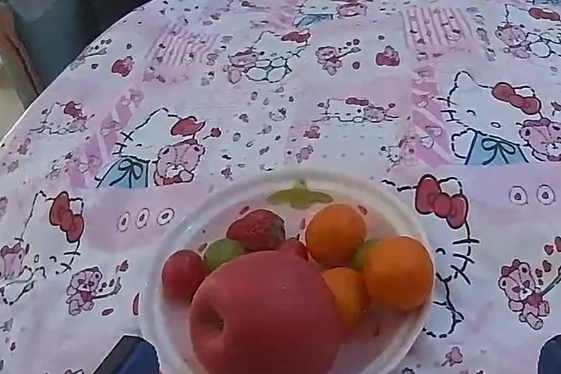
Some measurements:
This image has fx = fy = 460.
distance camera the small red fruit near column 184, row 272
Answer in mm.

298 millimeters

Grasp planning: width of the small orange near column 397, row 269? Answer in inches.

1.7 inches

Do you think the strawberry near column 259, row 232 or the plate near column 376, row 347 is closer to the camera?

the plate

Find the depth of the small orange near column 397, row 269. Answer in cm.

26.4 centimeters

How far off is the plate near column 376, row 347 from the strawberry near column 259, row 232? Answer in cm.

11.8 centimeters

